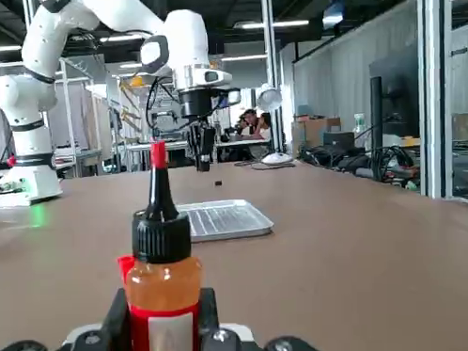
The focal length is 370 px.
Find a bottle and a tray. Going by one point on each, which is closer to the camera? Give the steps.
Bottle: at (163, 282), depth ~ 12.2 cm
Tray: at (217, 220), depth ~ 69.8 cm
Compare the depths: 12.2 < 69.8
Closer to the camera: bottle
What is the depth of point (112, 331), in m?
0.118
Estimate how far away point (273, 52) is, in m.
1.787
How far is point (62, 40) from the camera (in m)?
1.097
